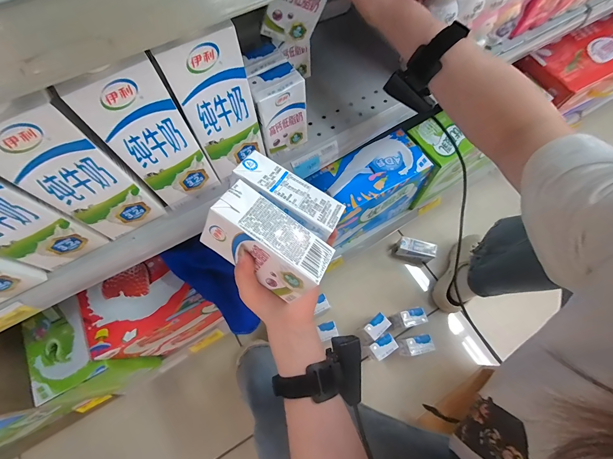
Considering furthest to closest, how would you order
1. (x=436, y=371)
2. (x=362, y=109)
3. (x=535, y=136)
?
(x=436, y=371) → (x=362, y=109) → (x=535, y=136)

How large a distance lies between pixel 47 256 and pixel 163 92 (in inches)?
9.38

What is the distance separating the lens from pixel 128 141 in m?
0.280

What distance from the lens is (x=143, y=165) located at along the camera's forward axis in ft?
1.012

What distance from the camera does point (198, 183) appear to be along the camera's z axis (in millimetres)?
376

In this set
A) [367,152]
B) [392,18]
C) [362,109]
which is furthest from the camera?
[367,152]

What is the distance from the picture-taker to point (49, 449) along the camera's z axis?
0.713m

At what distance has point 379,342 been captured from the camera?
28.20 inches

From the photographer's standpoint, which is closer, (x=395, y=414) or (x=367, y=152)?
(x=367, y=152)

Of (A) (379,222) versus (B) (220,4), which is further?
(A) (379,222)

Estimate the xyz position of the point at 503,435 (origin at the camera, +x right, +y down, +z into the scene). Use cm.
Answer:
(16.9, 17.6, 24.6)

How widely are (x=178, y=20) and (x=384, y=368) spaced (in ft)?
2.720

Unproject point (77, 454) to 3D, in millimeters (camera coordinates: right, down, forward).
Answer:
(-578, 567, 728)

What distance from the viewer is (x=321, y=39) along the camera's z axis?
475mm

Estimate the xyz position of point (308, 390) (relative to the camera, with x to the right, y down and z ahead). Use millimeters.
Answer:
(2, 161, 289)

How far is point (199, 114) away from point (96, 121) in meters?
0.091

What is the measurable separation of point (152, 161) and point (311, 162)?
0.216 m

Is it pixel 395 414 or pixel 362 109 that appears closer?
pixel 362 109

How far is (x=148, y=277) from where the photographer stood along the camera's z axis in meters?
0.492

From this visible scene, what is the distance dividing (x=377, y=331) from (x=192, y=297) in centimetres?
46.8

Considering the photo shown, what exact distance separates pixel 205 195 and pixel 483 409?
0.398 m

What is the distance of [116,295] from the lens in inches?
18.95

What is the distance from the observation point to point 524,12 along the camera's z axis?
469 mm
